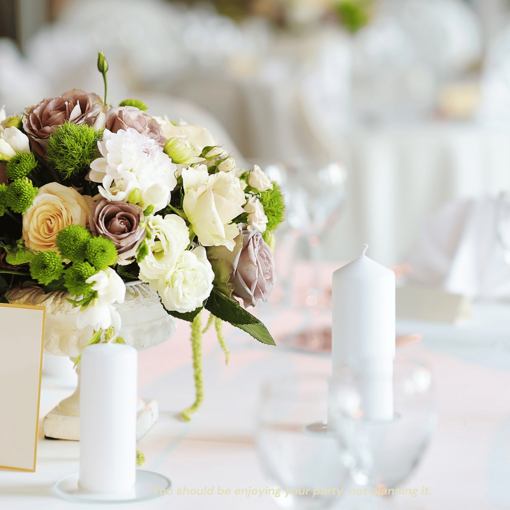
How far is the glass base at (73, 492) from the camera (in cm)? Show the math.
Opposite edges: (52, 490), (170, 483)
Actual span ≈ 10.7 cm
Span in pixels = √((170 − 52)² + (490 − 483)²) = 118 px
Focal length ≈ 2190 px
Depth = focal length × actual span ÷ span in pixels = 2190 × 10.7 ÷ 118 = 198.6 cm
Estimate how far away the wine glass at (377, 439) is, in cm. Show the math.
Opposite edges: (394, 359), (394, 488)
Actual span ≈ 10.6 cm
Span in pixels = 488 − 359 = 129 px
Depth = focal length × actual span ÷ span in pixels = 2190 × 10.6 ÷ 129 = 180.0 cm
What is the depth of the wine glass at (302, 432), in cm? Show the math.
Opposite edges: (283, 374), (313, 508)
Actual span ≈ 11.3 cm
Span in pixels = √((313 − 283)² + (508 − 374)²) = 137 px
Depth = focal length × actual span ÷ span in pixels = 2190 × 11.3 ÷ 137 = 180.6 cm
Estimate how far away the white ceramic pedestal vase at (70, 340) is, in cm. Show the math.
Opposite edges: (5, 296), (158, 296)
Actual span ≈ 14.4 cm
Span in pixels = 158 − 5 = 153 px
Depth = focal length × actual span ÷ span in pixels = 2190 × 14.4 ÷ 153 = 206.1 cm
